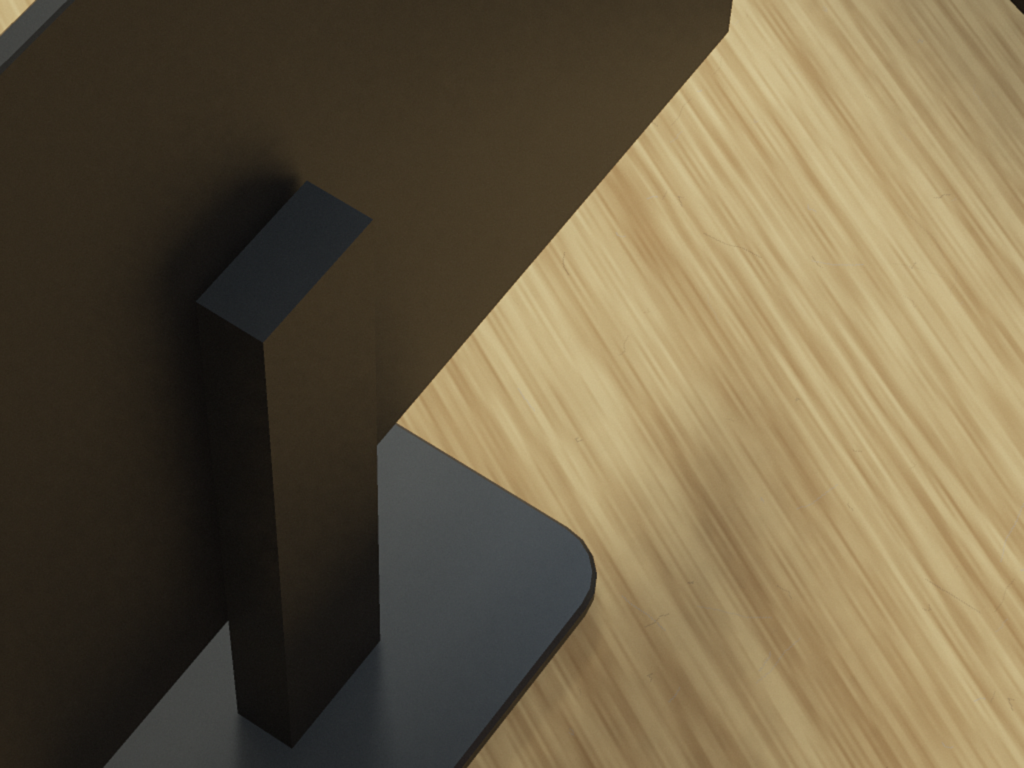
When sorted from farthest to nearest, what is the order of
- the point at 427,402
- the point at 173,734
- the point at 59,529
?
the point at 427,402 > the point at 173,734 > the point at 59,529

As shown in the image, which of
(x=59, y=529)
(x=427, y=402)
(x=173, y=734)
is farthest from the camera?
(x=427, y=402)

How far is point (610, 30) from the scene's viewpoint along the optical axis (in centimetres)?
113.5

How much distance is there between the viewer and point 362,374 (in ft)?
3.336

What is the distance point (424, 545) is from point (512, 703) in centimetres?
7.4

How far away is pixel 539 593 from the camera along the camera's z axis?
47.04 inches

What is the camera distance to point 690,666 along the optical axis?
1.191 meters

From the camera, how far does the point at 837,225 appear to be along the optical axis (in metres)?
1.304

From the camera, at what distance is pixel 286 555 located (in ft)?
3.423

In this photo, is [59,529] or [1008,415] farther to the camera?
[1008,415]

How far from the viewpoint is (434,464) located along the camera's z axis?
48.21 inches

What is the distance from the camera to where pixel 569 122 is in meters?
1.149

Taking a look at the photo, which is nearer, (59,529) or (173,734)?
(59,529)

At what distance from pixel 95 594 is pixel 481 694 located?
0.727 feet

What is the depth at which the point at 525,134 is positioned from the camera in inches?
43.88

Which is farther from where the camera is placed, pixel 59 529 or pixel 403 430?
pixel 403 430

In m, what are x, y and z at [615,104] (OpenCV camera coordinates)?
(0.039, -0.105, 1.183)

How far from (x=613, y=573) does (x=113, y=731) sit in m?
0.230

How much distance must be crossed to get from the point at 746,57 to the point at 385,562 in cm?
29.6

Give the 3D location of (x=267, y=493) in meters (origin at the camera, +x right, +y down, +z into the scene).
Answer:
(-0.078, 0.035, 1.006)

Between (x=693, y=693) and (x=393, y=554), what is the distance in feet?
0.412

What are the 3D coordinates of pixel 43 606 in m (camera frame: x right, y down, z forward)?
(-0.142, 0.068, 0.960)

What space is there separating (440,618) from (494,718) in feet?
0.151
